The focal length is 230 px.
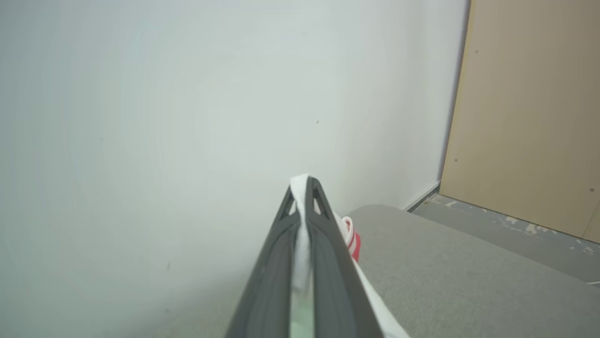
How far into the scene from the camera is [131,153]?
0.346 metres

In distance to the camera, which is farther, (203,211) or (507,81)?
(507,81)

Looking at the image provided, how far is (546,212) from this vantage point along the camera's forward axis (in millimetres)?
892

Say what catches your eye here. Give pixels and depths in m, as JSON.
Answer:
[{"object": "tan board", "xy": [529, 112], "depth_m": 0.839}]

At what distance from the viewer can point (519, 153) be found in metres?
0.909

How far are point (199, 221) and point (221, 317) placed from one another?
0.194m

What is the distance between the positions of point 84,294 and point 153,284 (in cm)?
9.9

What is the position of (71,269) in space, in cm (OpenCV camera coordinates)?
(-34.7, 13.6, 32.5)

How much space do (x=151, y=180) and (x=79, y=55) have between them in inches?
7.66

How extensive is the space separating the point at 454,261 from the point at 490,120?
88.5 cm

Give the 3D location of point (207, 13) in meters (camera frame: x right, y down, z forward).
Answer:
(-0.149, -0.270, 0.359)

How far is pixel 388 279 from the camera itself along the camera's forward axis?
34.8 cm

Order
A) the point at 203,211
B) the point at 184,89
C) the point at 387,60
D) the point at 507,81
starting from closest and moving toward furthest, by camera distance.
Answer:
the point at 184,89
the point at 203,211
the point at 387,60
the point at 507,81

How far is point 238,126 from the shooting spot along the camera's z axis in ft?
1.466

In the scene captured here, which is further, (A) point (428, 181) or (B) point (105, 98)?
(A) point (428, 181)

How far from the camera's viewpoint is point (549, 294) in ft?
1.019

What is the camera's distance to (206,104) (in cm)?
39.9

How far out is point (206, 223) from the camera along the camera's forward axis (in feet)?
1.488
